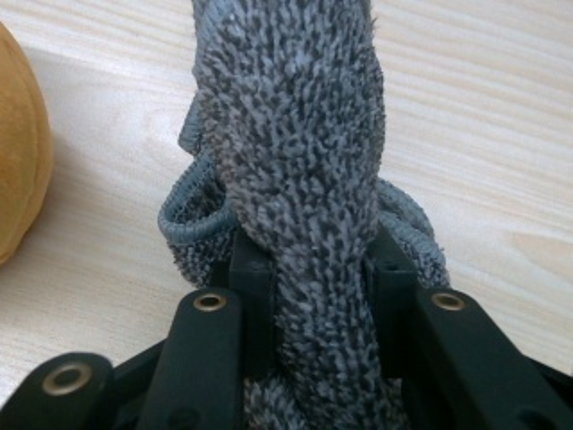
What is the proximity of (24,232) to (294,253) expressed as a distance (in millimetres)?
112

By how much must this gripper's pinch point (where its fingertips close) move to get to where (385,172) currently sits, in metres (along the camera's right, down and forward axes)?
(0.040, -0.025, 0.064)

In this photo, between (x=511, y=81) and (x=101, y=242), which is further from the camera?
(x=511, y=81)

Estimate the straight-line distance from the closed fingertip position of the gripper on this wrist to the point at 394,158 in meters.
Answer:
0.09

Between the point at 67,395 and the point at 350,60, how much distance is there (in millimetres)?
70

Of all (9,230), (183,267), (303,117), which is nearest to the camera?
(303,117)

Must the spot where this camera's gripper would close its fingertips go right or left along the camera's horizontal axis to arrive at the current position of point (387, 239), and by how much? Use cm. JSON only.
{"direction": "right", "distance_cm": 1.8}

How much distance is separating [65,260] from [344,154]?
123 millimetres

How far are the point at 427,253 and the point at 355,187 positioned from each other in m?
0.04

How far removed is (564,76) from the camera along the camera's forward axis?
0.21 m

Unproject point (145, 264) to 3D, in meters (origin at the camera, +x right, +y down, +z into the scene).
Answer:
(-0.055, 0.019, 0.149)

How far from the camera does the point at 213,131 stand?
3.00 inches

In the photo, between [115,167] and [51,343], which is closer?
[51,343]

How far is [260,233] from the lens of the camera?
0.08 metres

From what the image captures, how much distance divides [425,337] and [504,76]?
191mm

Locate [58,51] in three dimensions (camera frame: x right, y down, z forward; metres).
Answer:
(-0.107, -0.077, 0.177)

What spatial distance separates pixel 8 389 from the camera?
0.421 ft

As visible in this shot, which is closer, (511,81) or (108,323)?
(108,323)

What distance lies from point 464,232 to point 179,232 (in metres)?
0.13

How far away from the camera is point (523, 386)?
0.05 m

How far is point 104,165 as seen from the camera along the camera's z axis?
0.16m

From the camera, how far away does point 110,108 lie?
17.0 centimetres

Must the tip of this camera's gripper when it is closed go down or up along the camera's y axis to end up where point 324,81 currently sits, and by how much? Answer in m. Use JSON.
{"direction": "up", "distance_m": 0.030}

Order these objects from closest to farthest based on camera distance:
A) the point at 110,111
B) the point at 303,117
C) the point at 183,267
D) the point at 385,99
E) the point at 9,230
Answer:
the point at 303,117 → the point at 183,267 → the point at 9,230 → the point at 110,111 → the point at 385,99

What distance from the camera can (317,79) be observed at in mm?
68

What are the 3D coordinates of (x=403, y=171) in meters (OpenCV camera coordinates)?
(0.053, -0.020, 0.178)

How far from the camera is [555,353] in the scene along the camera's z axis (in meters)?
0.16
